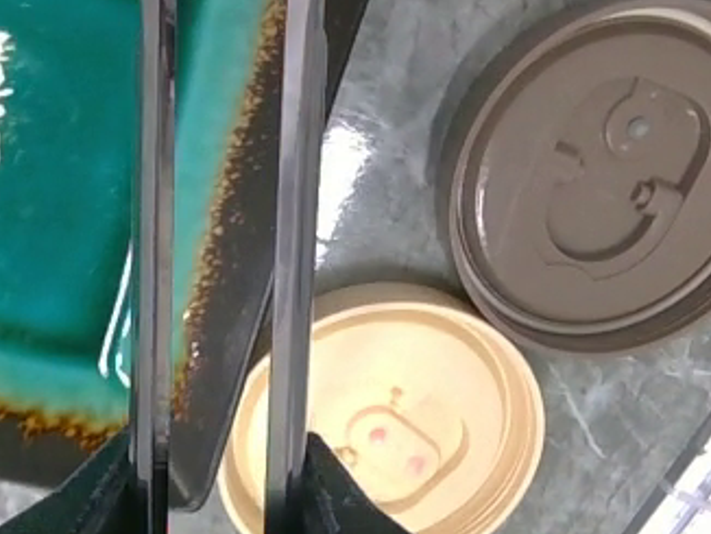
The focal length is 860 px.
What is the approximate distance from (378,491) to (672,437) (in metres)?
0.120

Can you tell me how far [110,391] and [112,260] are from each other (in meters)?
0.045

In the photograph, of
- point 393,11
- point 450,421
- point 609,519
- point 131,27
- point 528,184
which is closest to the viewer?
point 131,27

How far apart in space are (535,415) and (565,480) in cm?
5.4

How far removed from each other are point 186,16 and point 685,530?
0.945 feet

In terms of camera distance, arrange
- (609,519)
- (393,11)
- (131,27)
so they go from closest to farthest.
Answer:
(131,27)
(393,11)
(609,519)

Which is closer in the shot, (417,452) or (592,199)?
(592,199)

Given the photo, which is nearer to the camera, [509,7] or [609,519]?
[509,7]

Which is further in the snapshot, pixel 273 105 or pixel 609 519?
pixel 609 519

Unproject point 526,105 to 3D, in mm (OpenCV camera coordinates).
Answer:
(52, -49, 276)

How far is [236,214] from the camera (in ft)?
0.845

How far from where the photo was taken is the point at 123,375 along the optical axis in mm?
274

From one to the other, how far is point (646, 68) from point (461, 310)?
9.3cm

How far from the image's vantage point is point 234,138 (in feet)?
0.824

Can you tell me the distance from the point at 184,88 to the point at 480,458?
172 mm

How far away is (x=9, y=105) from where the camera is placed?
0.786ft

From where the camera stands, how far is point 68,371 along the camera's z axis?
0.883 feet

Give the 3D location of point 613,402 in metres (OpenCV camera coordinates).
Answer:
(0.098, 0.052, 0.334)

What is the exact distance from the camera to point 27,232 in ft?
0.831

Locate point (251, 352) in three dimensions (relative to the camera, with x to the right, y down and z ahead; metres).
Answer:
(-0.033, 0.027, 0.269)

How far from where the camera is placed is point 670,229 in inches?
11.97

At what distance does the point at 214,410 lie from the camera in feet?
0.900

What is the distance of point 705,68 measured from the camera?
0.285 m
